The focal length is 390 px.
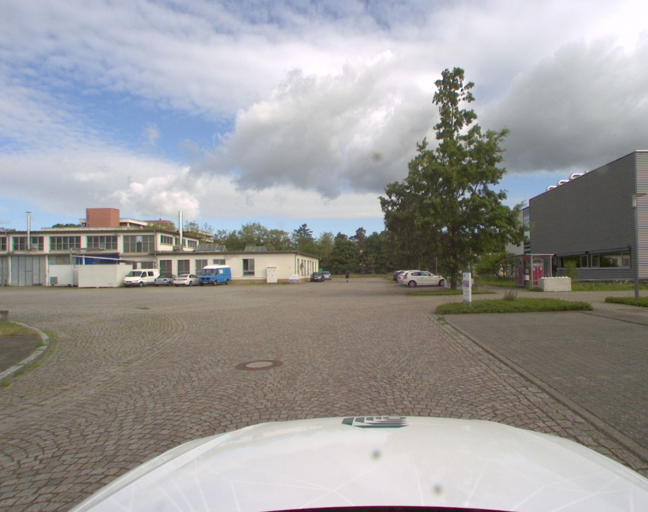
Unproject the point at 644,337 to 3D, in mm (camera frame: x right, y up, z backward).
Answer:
(6419, -1606, -7113)

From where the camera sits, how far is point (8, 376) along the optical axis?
6586 mm

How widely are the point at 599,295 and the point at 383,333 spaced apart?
14592 millimetres

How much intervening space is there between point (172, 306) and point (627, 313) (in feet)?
63.1

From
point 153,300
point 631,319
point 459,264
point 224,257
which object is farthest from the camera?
point 224,257

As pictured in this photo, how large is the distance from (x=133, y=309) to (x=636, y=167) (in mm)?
30172

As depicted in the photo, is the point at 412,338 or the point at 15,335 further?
the point at 15,335

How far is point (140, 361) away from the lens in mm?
7576

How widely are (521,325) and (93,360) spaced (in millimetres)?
9299

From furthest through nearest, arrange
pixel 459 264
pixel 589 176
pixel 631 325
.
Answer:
pixel 589 176
pixel 459 264
pixel 631 325

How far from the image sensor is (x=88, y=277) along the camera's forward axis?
159ft

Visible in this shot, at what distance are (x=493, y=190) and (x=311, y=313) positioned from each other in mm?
14093

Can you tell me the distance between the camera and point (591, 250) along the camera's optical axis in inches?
1106

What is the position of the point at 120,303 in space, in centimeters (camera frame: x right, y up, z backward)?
(-1135, -269, -2378)

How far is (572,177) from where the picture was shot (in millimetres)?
32790

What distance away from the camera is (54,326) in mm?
13186

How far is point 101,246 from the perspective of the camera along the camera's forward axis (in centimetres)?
5674

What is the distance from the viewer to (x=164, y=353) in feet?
27.0

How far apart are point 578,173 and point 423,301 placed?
25082 mm

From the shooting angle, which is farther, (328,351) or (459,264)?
(459,264)

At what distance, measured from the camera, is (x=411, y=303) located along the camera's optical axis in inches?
669

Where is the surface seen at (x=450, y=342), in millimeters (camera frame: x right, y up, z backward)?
(2620, -1755, -7781)
